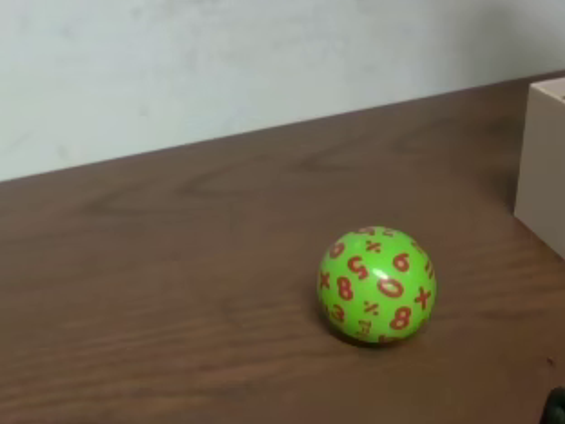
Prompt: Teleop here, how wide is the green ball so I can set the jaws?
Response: 0.063 meters

